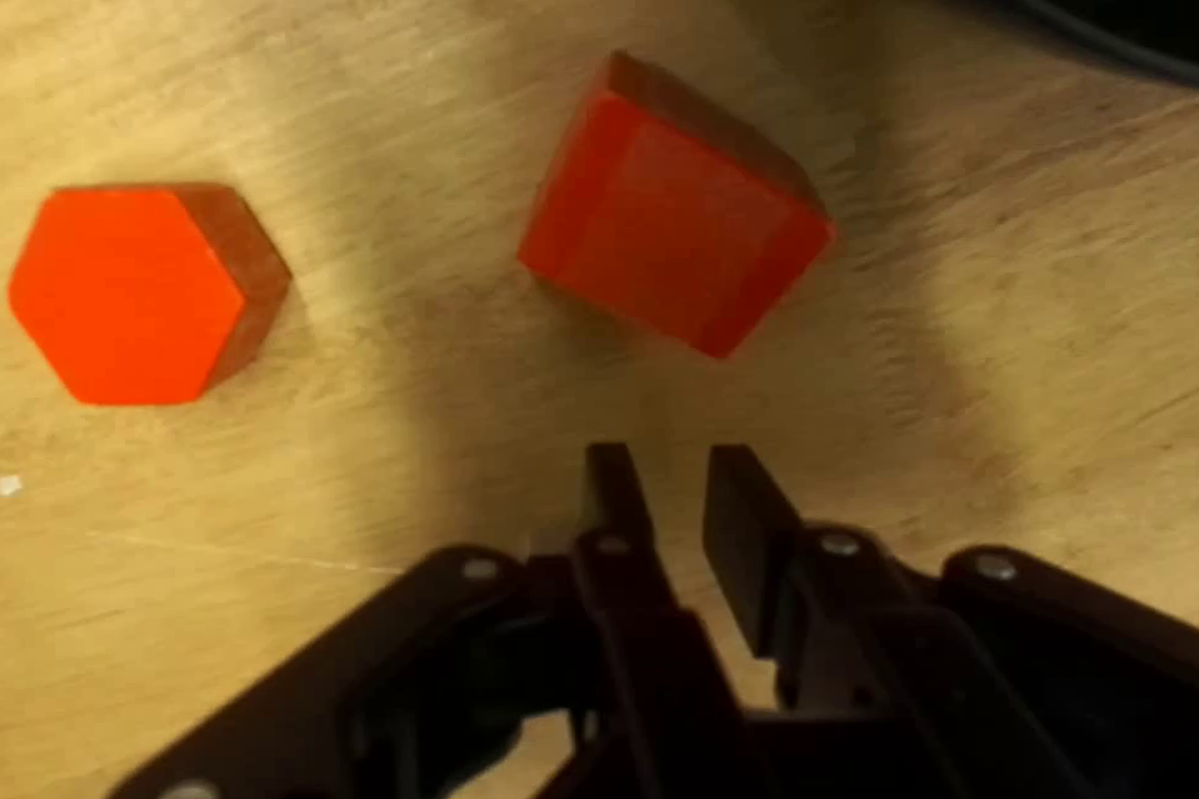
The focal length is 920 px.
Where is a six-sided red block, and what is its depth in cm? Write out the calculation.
Pixel: (129, 298)
Opposite edges: (145, 184), (151, 405)
Span in the image = √((151 − 145)² + (405 − 184)²) = 221 px
Physical span ≈ 3.5 cm
Depth = focal length × physical span / span in the image = 920 × 3.5 / 221 = 14.6 cm
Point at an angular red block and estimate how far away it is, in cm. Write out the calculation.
Pixel: (684, 220)
Opposite edges: (559, 150), (794, 283)
Span in the image = √((794 − 559)² + (283 − 150)²) = 270 px
Physical span ≈ 4.2 cm
Depth = focal length × physical span / span in the image = 920 × 4.2 / 270 = 14.3 cm
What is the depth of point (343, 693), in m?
0.10
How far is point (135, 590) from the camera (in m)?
0.19
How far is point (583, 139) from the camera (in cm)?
13.6
